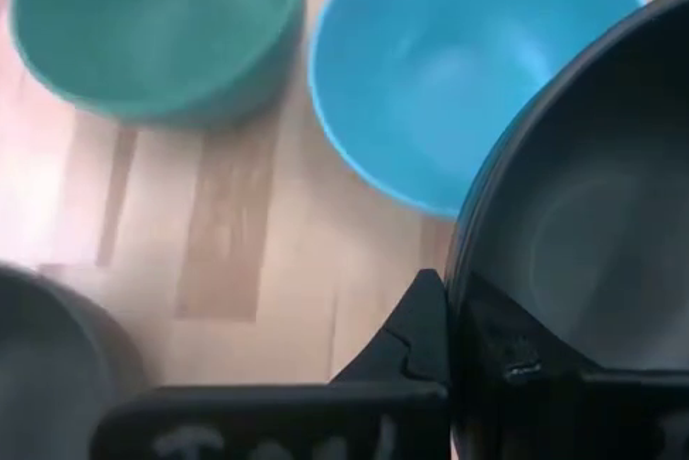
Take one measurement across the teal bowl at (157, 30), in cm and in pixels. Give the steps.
Actual span: about 13.6 cm
Edges: (14, 38), (297, 38)
Span in pixels = 297 - 14 = 283 px
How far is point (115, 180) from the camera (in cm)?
27.4
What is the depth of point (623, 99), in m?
0.123
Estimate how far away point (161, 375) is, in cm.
24.2
